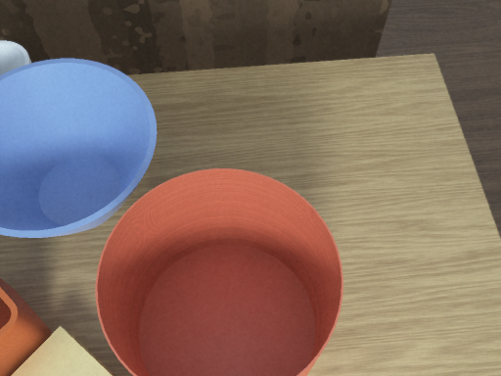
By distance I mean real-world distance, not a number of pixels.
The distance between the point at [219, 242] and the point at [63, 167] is 16 centimetres.
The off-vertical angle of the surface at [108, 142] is 28°.
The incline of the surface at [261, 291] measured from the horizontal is 0°.
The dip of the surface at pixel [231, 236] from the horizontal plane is 89°.
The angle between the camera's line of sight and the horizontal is 61°.
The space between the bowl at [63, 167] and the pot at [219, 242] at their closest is 3 centimetres.
